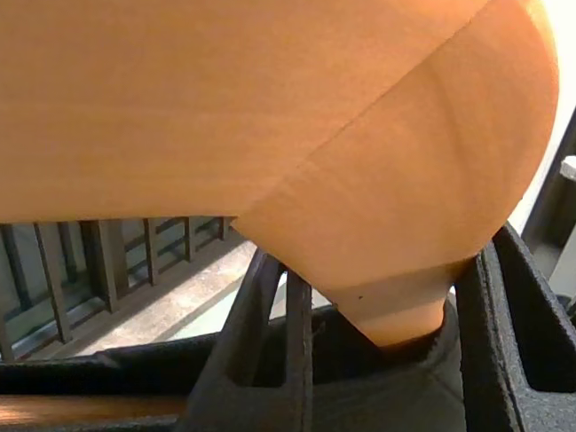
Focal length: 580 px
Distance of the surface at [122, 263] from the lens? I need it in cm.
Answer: 140.2 centimetres
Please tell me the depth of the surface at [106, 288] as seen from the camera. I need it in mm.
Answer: 1391 millimetres
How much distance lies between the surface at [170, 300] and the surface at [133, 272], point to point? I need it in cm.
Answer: 13.6 centimetres
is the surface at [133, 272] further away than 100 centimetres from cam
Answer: yep
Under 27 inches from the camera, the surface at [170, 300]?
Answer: nope
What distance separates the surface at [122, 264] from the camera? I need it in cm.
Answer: 140.6 centimetres
